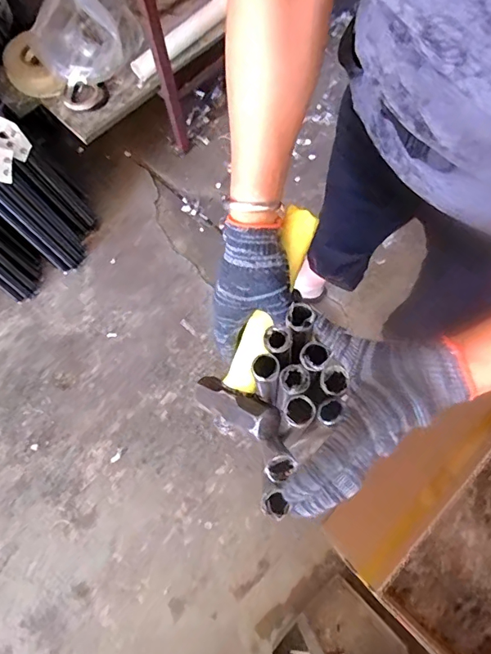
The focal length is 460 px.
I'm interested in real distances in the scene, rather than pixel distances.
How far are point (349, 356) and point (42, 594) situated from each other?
108.4 cm

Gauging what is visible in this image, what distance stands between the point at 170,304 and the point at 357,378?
984mm

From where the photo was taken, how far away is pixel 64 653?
1050 millimetres

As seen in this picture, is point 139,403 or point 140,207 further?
point 140,207

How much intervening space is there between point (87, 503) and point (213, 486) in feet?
1.02

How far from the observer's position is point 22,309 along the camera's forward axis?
1287 millimetres

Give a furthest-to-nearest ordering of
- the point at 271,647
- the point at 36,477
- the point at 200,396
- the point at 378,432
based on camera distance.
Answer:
the point at 36,477
the point at 271,647
the point at 200,396
the point at 378,432

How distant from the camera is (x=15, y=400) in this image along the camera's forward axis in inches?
48.02

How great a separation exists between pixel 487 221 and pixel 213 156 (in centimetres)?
112.5

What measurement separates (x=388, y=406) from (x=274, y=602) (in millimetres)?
921

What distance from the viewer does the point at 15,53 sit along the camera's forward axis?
115.1 centimetres

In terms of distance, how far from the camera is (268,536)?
109.6cm

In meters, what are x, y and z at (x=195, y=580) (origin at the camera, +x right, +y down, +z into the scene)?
(-0.116, 0.599, 1.077)

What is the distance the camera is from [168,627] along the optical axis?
3.463 ft

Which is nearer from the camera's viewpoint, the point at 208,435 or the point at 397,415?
the point at 397,415

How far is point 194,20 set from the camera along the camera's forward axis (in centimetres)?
115.6

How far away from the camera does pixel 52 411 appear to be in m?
1.21

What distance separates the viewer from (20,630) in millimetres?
1061

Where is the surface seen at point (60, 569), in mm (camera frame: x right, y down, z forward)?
(-435, 571, 1088)

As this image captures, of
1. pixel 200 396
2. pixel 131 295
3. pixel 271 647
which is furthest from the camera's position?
pixel 131 295

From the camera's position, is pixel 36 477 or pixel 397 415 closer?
pixel 397 415

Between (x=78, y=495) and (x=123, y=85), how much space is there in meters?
1.03

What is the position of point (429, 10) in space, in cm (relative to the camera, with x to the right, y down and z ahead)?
(9.4, -16.3, 23.1)
